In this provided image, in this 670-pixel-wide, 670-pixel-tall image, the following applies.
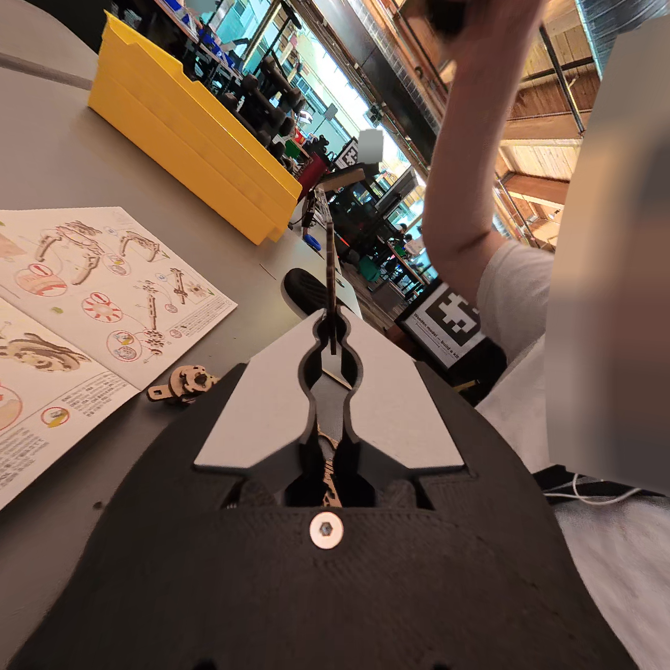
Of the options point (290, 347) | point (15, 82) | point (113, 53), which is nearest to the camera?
point (290, 347)

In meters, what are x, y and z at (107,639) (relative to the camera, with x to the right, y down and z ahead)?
(-0.032, 0.042, 0.039)

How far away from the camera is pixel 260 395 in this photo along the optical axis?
83 mm

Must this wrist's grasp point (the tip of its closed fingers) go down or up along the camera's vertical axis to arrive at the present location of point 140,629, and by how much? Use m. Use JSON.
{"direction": "down", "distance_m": 0.056}

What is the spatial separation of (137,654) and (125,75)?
1.723ft

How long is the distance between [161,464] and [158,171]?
457 millimetres

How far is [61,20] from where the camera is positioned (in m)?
0.640

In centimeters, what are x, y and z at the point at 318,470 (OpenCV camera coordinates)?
(-1.3, 11.1, 23.1)

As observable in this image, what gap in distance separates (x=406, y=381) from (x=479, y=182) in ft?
1.124

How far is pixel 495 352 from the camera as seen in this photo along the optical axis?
77.5 cm

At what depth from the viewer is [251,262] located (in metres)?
0.415

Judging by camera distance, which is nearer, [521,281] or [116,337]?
[116,337]

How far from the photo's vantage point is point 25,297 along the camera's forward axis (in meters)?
0.158

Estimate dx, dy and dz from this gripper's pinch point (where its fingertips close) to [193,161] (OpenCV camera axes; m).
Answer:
(-0.199, -0.231, 0.245)

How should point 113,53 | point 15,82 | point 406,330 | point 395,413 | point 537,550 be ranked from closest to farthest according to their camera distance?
point 537,550
point 395,413
point 15,82
point 113,53
point 406,330

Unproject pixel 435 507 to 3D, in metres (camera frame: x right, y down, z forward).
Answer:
(0.020, 0.035, 0.057)

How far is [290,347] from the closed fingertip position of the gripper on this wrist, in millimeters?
55

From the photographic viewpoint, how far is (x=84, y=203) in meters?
0.242

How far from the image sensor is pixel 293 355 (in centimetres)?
9.9

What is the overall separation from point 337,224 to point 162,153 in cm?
231.2

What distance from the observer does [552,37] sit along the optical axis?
2.924 metres

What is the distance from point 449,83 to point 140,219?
21.226 feet

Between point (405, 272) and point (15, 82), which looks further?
point (405, 272)

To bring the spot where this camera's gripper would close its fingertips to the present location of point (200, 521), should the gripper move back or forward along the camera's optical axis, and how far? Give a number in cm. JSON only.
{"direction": "back", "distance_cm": 10.1}

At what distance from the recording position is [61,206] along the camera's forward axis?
0.221 metres

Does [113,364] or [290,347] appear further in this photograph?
[113,364]

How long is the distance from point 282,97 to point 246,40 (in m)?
5.354
